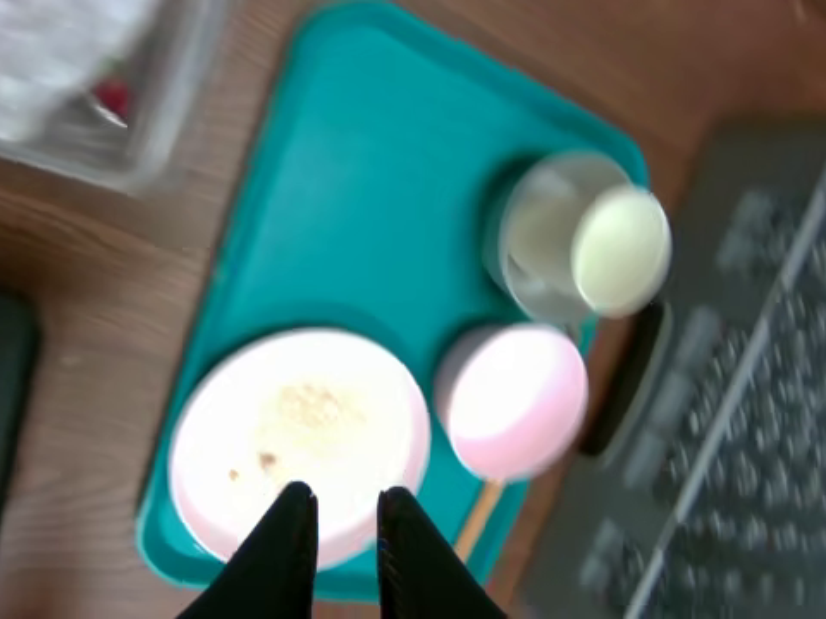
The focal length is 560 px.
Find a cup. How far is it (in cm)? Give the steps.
Pixel: (579, 238)
Edges: (519, 183), (640, 305)
Apparent size = √((640 − 519)² + (305 − 183)²) = 172 px
Real size ≈ 11.3 cm
Distance from the camera = focal length × real size ÷ apparent size = 560 × 11.3 ÷ 172 = 36.8 cm
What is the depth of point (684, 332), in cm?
45.0
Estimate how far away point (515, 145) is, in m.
0.41
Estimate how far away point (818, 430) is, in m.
0.54
